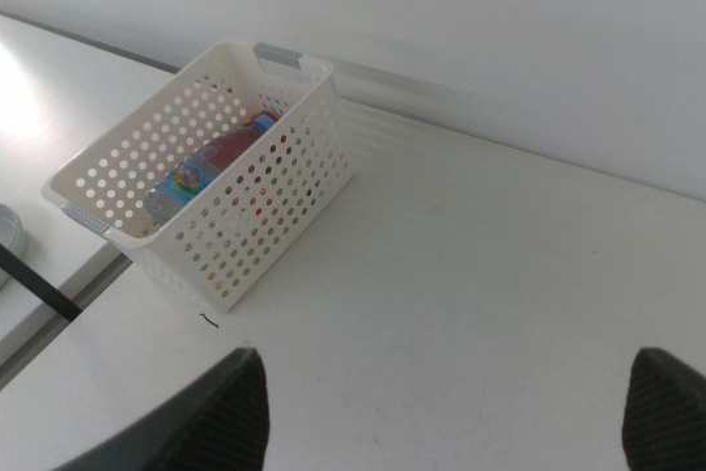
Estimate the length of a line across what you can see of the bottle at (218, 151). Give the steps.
Real size ≈ 16.4 cm
Edges: (149, 214), (263, 111)
Size in the image = √((263 − 149)² + (214 − 111)²) = 154 px
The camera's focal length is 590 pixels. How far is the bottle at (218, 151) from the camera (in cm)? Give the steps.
Depth = focal length × real size / size in the image = 590 × 16.4 / 154 = 62.8 cm
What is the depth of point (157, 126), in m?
0.649
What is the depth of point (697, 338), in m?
0.514
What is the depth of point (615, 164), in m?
0.633
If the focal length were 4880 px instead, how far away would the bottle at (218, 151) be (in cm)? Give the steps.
Depth = focal length × real size / size in the image = 4880 × 16.4 / 154 = 519.7 cm
